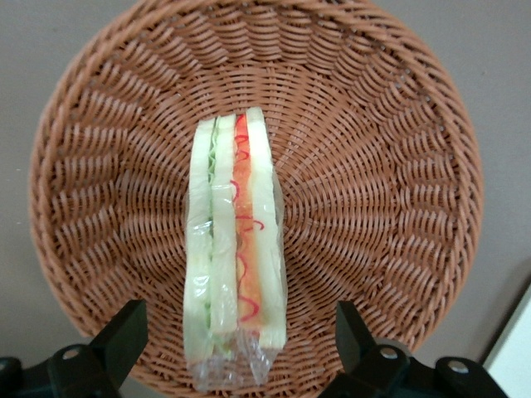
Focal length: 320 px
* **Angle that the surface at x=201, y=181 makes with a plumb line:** 50°
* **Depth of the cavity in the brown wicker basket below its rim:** 4.5 centimetres
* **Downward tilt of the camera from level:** 79°
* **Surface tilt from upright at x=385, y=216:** 86°
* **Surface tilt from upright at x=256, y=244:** 57°
